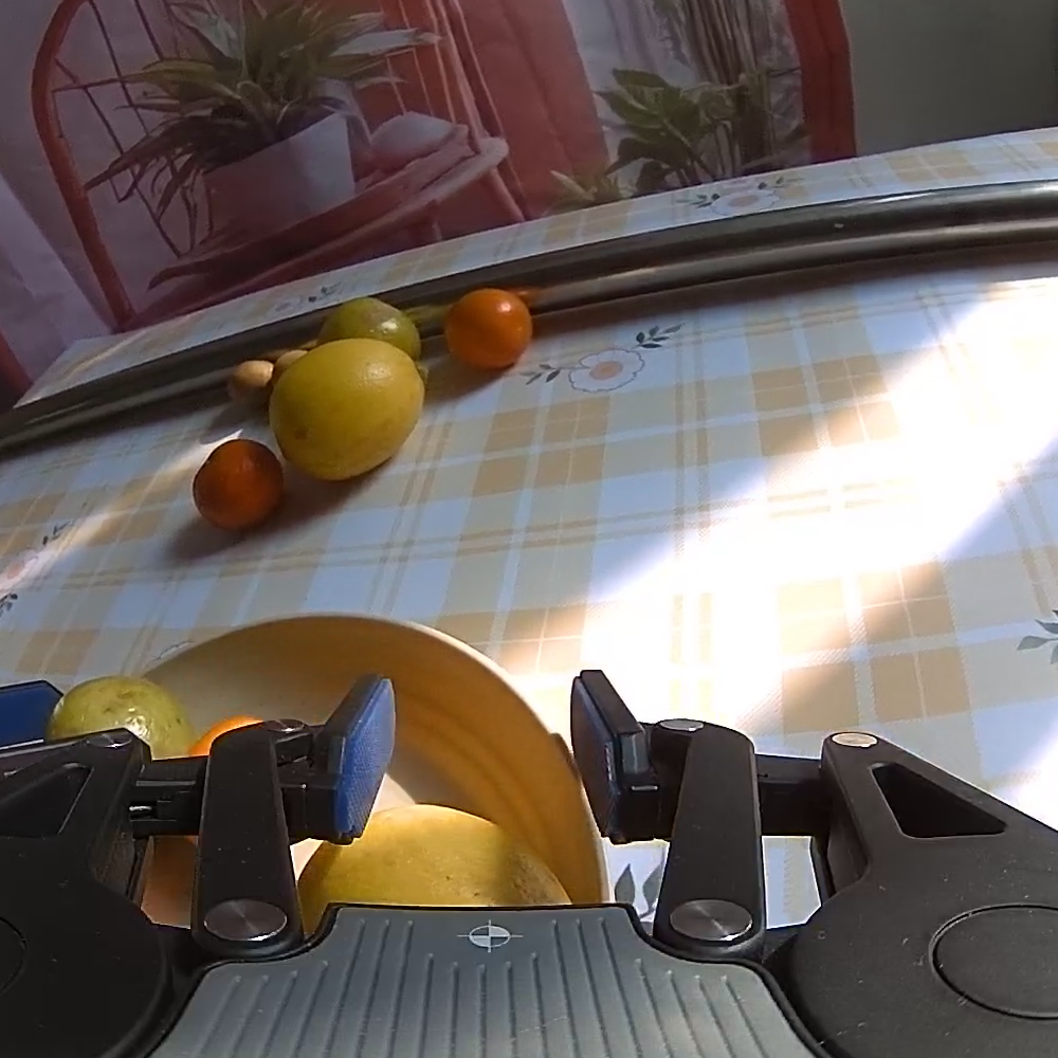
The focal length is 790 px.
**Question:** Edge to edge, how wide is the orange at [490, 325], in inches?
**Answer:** 1.5 in

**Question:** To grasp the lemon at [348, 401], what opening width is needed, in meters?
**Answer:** 0.061 m

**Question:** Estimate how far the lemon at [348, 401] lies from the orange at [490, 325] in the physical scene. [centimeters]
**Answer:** 7.6 cm

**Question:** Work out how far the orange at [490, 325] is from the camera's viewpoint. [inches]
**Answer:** 13.1 in

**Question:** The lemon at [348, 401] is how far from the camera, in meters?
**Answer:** 0.294 m

